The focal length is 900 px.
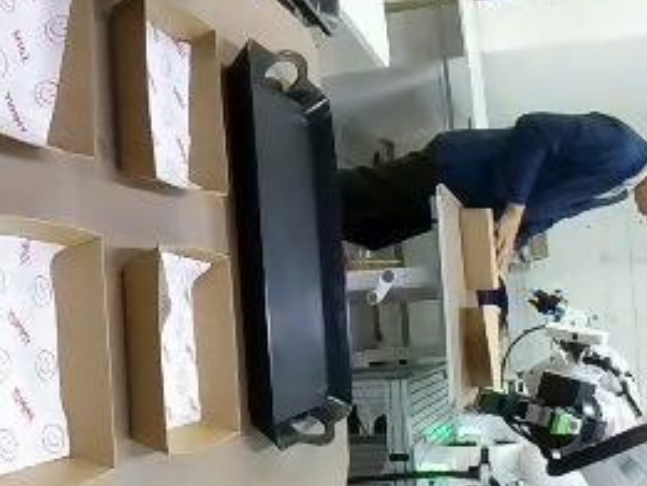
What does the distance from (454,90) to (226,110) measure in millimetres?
3552

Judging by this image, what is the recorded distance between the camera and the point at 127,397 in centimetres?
60.2

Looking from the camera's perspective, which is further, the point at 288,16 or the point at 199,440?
the point at 288,16

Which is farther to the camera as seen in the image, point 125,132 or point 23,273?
point 125,132

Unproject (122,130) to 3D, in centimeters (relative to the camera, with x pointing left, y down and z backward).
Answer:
(14.0, -8.1, -62.0)

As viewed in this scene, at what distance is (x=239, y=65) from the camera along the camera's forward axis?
33.15 inches

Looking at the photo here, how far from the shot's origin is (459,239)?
2591 millimetres

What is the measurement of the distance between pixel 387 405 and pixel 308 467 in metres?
1.795

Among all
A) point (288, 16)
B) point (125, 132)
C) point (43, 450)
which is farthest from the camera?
point (288, 16)

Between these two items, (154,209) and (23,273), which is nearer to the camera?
(23,273)

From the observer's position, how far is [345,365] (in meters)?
1.060

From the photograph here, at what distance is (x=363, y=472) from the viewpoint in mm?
2491

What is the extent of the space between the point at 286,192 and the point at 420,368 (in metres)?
2.093

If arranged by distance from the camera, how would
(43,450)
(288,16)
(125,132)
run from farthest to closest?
(288,16) → (125,132) → (43,450)

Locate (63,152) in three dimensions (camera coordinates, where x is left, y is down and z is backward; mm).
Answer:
(155, -56, -524)

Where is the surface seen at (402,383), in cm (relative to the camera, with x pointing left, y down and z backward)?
(-25.3, 43.6, -279.7)

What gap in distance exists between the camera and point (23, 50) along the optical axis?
1.698 ft

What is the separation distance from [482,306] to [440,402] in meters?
0.457

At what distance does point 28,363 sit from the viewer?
49.4 cm

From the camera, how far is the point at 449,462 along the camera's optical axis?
2.609 m

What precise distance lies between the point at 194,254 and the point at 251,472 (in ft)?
0.786

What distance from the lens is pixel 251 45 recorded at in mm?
847

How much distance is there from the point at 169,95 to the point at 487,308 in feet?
6.426
